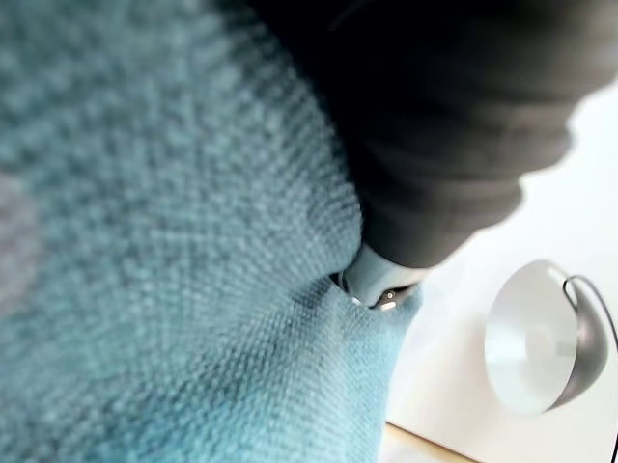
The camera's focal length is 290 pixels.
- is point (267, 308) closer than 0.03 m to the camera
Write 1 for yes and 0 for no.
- 0
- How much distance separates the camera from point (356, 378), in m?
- It's roughly 0.097 m from the lens.
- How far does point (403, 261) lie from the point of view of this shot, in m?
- The camera is 0.081 m from point (403, 261).
